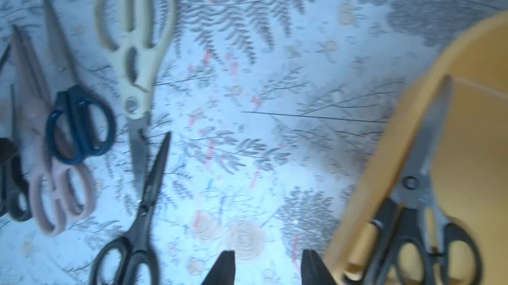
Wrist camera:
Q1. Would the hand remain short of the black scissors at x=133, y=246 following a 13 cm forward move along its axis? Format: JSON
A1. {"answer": false}

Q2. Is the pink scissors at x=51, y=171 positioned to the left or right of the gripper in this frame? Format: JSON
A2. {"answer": "left"}

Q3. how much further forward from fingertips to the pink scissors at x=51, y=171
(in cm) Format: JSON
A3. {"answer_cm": 11.8}

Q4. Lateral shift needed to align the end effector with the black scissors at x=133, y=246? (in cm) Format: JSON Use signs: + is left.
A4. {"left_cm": 13.2}

